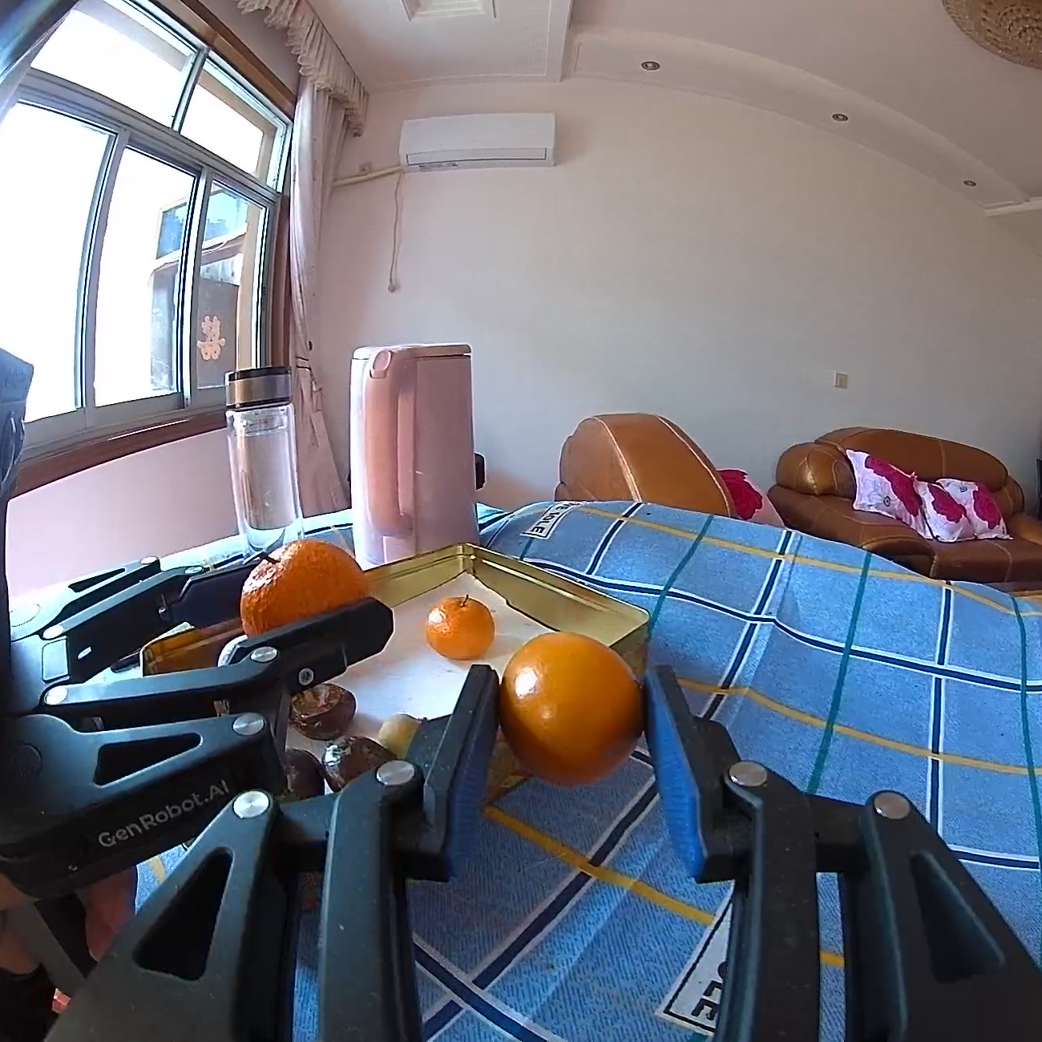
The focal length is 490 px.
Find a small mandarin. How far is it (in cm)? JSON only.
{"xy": [461, 627], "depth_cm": 31.2}
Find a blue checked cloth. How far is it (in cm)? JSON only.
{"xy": [922, 682], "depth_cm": 27.4}
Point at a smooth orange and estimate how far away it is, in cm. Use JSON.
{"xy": [571, 707], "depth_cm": 10.3}
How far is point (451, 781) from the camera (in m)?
0.075
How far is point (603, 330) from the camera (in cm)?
233.3
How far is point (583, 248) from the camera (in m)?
2.167
